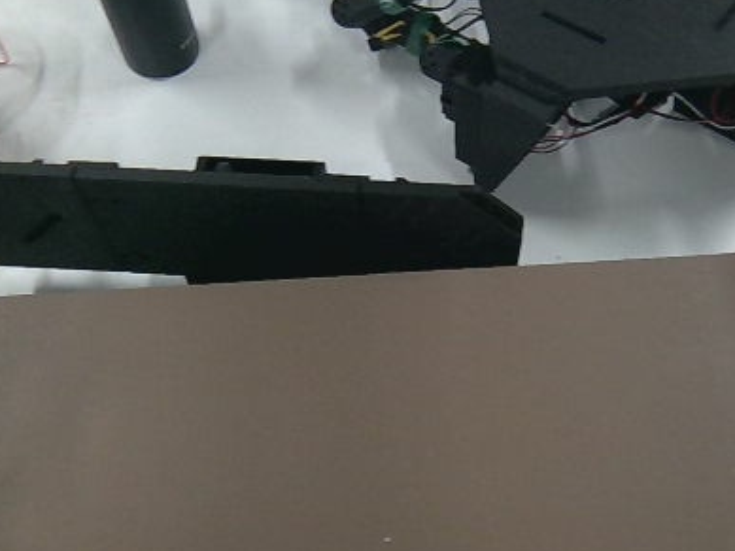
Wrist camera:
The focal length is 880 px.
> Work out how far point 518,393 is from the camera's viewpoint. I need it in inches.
Close to 21 inches.
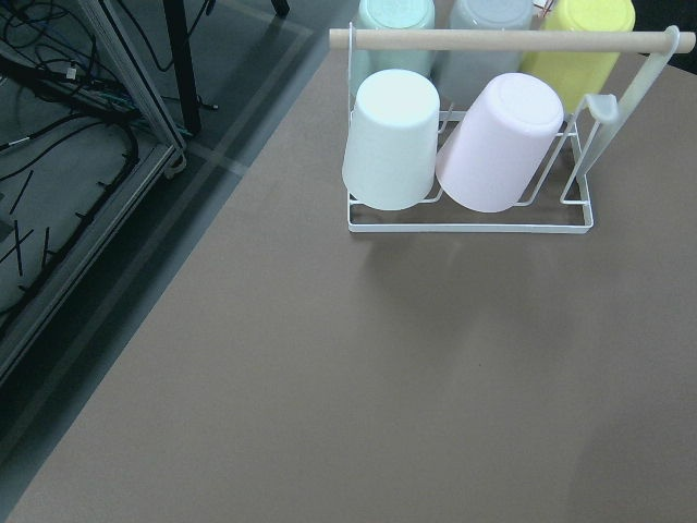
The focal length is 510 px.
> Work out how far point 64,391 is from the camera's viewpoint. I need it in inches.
Close to 50 inches.
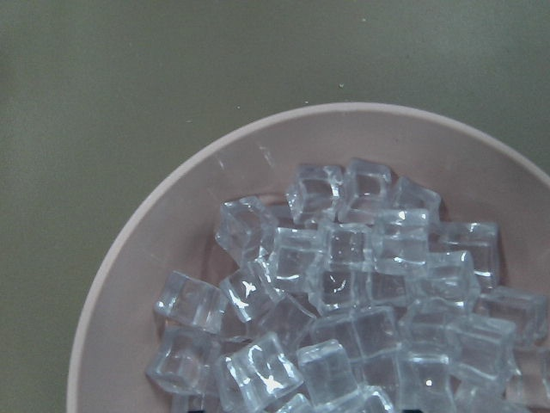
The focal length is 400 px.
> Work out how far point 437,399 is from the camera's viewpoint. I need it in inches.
Close to 6 inches.
